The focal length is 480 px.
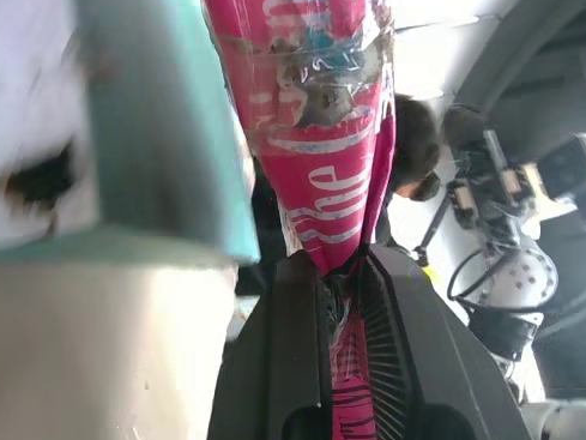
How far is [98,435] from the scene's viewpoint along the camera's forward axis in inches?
5.44

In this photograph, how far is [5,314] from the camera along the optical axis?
10.5 centimetres

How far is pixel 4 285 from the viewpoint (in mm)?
107

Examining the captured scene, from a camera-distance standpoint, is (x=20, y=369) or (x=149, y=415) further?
(x=149, y=415)

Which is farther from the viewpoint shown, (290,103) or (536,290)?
(536,290)

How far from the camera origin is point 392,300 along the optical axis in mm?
72

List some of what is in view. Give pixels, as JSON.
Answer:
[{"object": "teal book", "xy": [136, 110]}]

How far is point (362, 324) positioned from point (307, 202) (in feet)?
0.098

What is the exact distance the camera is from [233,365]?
0.217ft

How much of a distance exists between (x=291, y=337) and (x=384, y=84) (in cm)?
3.8

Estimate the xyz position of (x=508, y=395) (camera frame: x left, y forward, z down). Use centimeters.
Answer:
(-2.9, 6.3, 2.3)

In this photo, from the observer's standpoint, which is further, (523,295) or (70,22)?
(523,295)

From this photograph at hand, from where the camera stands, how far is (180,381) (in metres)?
0.223

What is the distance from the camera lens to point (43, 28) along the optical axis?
0.098m

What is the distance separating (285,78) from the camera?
6.1cm

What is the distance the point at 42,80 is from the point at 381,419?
9.2 cm

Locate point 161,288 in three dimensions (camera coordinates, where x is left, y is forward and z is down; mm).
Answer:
(61, 219, 32)
